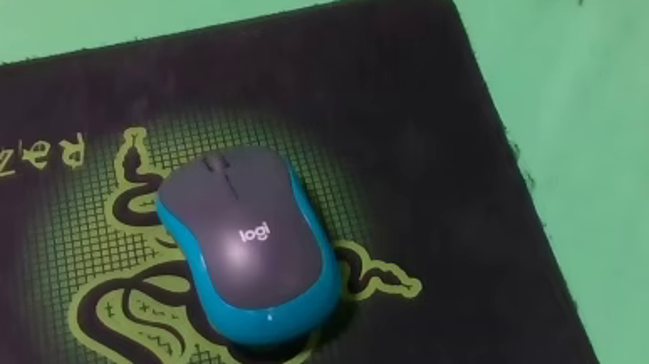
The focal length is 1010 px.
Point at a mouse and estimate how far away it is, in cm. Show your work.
Location: (237, 213)
Edge pixels: (191, 274), (316, 215)
Apparent span = √((316 − 191)² + (274 − 215)²) = 138 px
Real span ≈ 5.1 cm
Depth = focal length × real span / apparent span = 1010 × 5.1 / 138 = 37.3 cm
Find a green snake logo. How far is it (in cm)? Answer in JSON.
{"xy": [136, 314], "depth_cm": 39.1}
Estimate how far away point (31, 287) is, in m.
0.40
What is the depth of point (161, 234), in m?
0.41
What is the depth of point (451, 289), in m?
0.39
